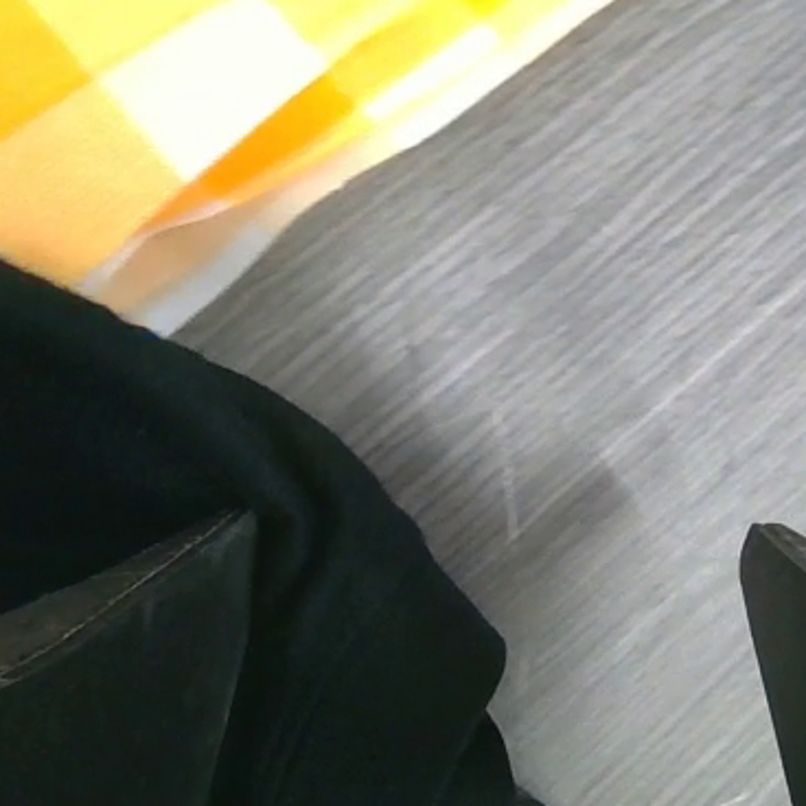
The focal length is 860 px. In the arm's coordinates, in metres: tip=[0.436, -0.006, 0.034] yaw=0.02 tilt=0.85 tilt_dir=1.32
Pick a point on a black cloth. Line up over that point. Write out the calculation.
Black cloth: pixel (12, 439)
Where the gripper would land: (472, 530)
Offset right in the image ≈ -0.076 m
Offset up in the image ≈ 0.020 m
Image right, in the arm's axes = (cos(yaw), sin(yaw)) = (cos(0.02), sin(0.02)) = (1.000, 0.020)
Image up, in the arm's axes = (-sin(yaw), cos(yaw)) = (-0.020, 1.000)
Move = offset right × image right + offset up × image up = -0.076 × (1.000, 0.020) + 0.020 × (-0.020, 1.000) = (-0.076, 0.018) m
Target = tip + move = (0.436, -0.006) + (-0.076, 0.018) = (0.360, 0.012) m
Distance to move = √((-0.076)² + 0.018²) = 0.078 m
Lined up already (within 0.02 m)? 0.078 ≥ 0.02, so no
